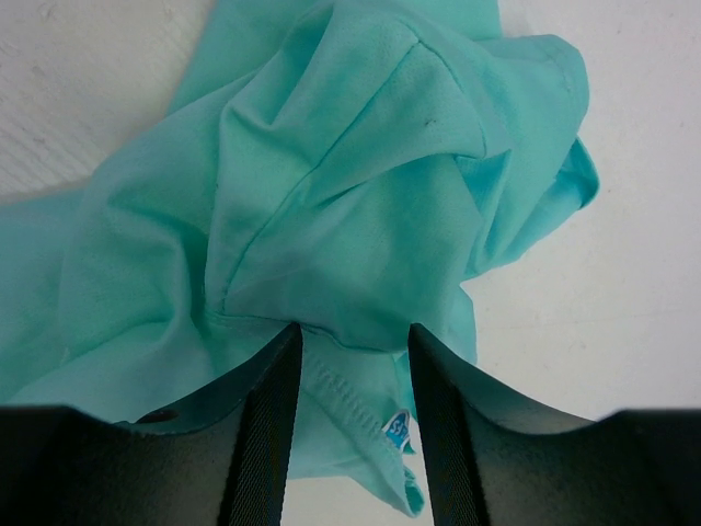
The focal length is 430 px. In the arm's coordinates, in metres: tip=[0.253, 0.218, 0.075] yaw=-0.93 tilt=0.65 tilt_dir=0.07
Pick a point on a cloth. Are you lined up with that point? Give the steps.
Cloth: at (354, 156)
Going straight down, the gripper lands at: (351, 317)
Offset right in the image ~ 0.005 m
Offset up in the image ~ 0.055 m
Image right, in the arm's axes = (cos(yaw), sin(yaw)) = (cos(-0.93), sin(-0.93)) = (0.598, -0.802)
Image up, in the arm's axes = (-sin(yaw), cos(yaw)) = (0.802, 0.598)
Move = offset right * image right + offset up * image up = 0.005 * (0.598, -0.802) + 0.055 * (0.802, 0.598) = (0.047, 0.029) m
New position = tip + move = (0.253, 0.218) + (0.047, 0.029) = (0.300, 0.247) m
Length of the move = sqrt(0.047**2 + 0.029**2) = 0.055 m
Lined up (within 0.02 m)? 0.055 >= 0.02, so no
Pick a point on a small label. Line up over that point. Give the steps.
Small label: at (395, 427)
Going straight down, the gripper lands at: (351, 317)
Offset right in the image ~ 0.017 m
Offset up in the image ~ -0.049 m
Image right, in the arm's axes = (cos(yaw), sin(yaw)) = (cos(-0.93), sin(-0.93)) = (0.598, -0.802)
Image up, in the arm's axes = (-sin(yaw), cos(yaw)) = (0.802, 0.598)
Move = offset right * image right + offset up * image up = 0.017 * (0.598, -0.802) + (-0.049) * (0.802, 0.598) = (-0.029, -0.043) m
New position = tip + move = (0.253, 0.218) + (-0.029, -0.043) = (0.224, 0.175) m
Length of the move = sqrt((-0.029)**2 + (-0.043)**2) = 0.052 m
Lined up before the move (within 0.02 m)? 0.052 >= 0.02, so no
